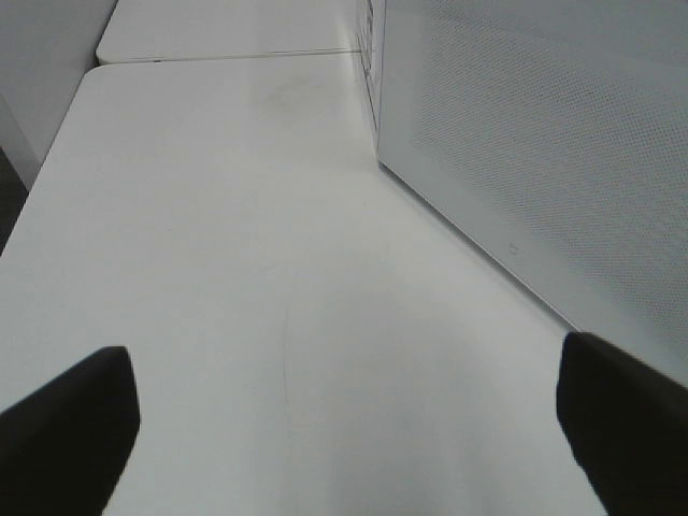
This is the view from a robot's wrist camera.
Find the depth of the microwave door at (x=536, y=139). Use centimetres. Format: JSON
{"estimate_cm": 36.4}
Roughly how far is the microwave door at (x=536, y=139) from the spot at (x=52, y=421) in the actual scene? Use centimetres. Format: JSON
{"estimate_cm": 34.3}
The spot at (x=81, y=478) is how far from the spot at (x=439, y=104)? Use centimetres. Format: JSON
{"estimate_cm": 39.2}
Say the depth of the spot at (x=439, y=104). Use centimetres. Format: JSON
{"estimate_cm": 43.6}
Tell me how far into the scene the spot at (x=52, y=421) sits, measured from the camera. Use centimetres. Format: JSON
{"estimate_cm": 8.8}
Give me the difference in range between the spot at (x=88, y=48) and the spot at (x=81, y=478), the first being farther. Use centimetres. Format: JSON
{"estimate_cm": 63.1}
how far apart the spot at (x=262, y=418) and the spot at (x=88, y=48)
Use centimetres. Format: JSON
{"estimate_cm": 59.1}
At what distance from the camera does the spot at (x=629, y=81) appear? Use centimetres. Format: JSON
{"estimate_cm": 29.1}
